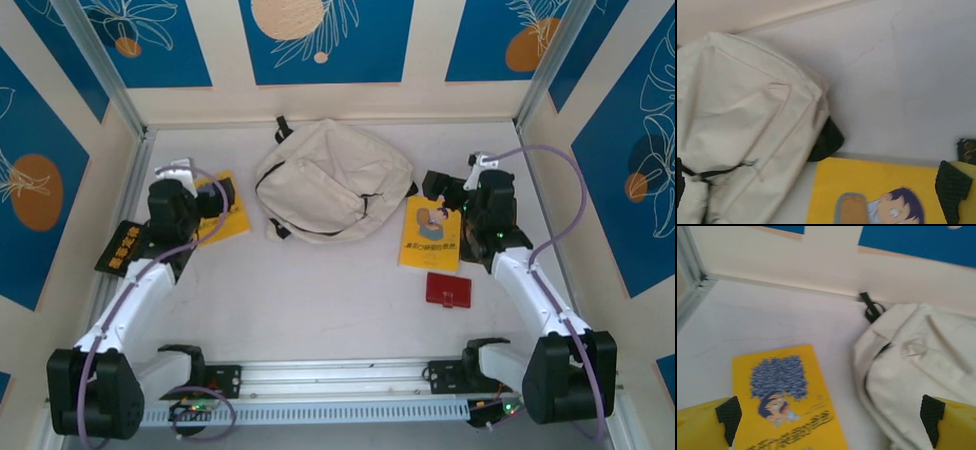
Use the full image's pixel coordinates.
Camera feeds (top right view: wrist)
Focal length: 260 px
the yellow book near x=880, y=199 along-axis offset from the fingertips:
10.3 cm.
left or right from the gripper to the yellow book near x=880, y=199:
Right.
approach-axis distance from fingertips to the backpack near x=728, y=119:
21.2 cm.
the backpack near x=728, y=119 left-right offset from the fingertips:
Left: 10.6 cm.
